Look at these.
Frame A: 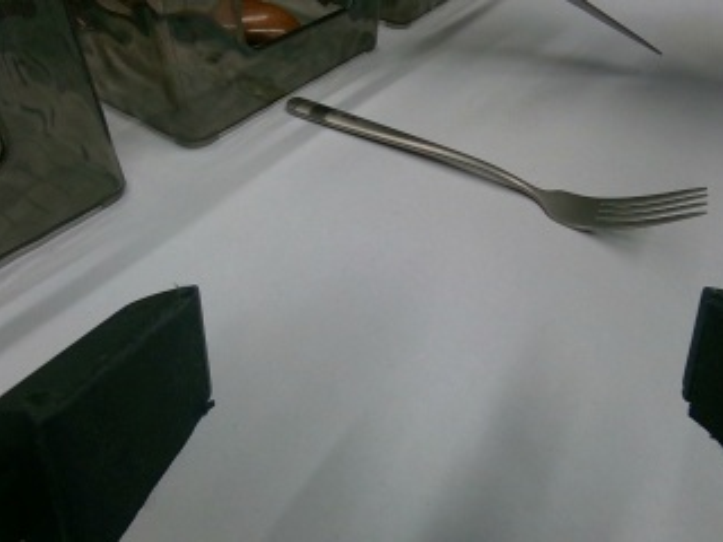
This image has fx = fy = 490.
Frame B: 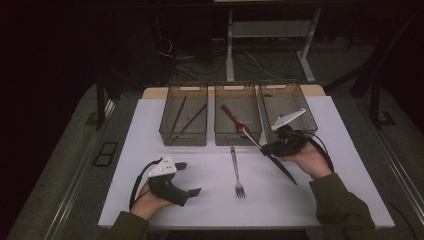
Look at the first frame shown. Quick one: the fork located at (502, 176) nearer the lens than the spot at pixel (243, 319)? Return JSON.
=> {"answer": false}
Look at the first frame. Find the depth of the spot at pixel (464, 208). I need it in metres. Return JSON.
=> {"answer_m": 0.208}
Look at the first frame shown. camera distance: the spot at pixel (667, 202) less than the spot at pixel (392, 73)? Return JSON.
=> {"answer": true}
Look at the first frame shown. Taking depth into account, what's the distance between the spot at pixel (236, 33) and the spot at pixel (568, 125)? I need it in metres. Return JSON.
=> {"answer_m": 0.175}
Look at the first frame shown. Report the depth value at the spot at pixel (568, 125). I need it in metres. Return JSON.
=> {"answer_m": 0.261}
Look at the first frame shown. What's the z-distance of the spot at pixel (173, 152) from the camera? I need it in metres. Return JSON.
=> {"answer_m": 0.220}
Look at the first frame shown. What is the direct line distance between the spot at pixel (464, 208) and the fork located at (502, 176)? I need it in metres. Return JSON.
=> {"answer_m": 0.028}
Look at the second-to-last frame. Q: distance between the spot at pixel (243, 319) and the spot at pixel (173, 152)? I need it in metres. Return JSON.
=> {"answer_m": 0.098}
